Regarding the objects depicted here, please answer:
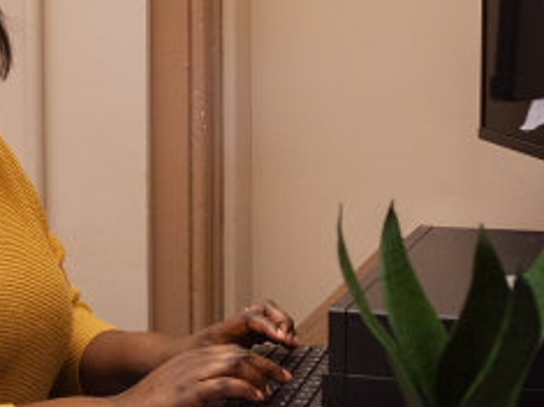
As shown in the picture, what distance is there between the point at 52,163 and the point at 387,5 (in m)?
0.66

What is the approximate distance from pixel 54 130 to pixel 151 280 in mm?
322

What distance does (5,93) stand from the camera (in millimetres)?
2052

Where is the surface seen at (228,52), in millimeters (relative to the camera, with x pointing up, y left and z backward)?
(268, 78, -2035)

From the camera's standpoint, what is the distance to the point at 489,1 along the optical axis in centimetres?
169

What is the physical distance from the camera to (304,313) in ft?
7.27

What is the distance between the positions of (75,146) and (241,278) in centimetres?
39

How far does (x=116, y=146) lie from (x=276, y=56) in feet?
1.11

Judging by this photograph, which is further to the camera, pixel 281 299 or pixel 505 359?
pixel 281 299

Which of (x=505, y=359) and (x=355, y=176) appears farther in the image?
(x=355, y=176)

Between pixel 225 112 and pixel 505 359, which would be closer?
pixel 505 359

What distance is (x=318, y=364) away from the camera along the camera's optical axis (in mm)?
1225

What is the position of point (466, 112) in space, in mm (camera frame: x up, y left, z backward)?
(160, -337, -2028)

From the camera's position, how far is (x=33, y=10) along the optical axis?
6.55 ft

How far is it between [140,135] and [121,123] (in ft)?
0.13

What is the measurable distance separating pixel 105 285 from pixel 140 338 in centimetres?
66

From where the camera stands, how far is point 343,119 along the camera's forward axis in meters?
2.09

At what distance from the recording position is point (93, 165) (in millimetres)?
2052

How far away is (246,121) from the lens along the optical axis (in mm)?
2117

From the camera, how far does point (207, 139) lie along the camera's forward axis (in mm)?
2005

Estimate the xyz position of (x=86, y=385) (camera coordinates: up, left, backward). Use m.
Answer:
(-0.23, 0.23, -1.47)
